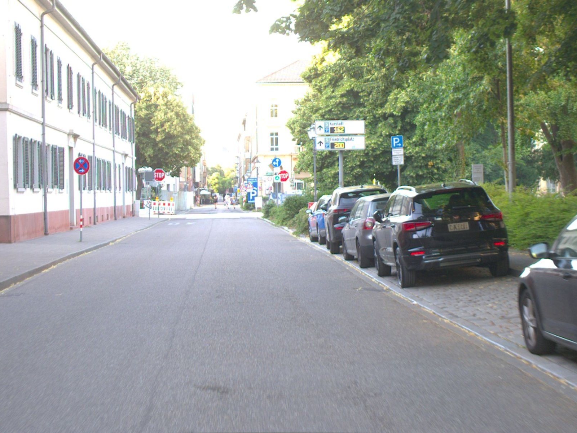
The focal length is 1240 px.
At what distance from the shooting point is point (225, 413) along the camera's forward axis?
28.1 feet

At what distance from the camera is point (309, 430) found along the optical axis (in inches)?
317

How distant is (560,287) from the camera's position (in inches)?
417

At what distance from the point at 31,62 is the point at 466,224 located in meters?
22.8

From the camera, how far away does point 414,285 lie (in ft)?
66.3

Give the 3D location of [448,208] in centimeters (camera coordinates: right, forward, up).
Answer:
(255, 1969, 12)

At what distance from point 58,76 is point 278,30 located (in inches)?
1142

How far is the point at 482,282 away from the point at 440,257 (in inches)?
32.1

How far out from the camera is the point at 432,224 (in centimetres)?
1962

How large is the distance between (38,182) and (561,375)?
30886mm

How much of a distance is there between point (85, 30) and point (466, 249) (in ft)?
112

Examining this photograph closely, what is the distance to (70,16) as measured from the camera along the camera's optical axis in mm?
47032

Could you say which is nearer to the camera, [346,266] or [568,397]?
[568,397]

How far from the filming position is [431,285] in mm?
20082

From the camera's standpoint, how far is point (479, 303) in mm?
16902

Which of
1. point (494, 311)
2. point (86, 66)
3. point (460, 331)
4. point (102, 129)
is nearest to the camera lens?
point (460, 331)

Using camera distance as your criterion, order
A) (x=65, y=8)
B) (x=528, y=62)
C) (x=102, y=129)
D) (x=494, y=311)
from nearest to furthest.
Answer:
(x=494, y=311) < (x=528, y=62) < (x=65, y=8) < (x=102, y=129)

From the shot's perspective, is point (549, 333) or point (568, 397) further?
point (549, 333)

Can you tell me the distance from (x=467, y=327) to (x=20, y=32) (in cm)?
2541

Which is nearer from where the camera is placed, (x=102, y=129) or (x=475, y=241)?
(x=475, y=241)

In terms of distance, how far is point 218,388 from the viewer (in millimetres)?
9754

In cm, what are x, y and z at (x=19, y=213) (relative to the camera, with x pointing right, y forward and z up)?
(-797, 3649, 8)

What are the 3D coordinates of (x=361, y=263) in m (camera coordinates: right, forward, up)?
(1.57, 26.82, -1.00)
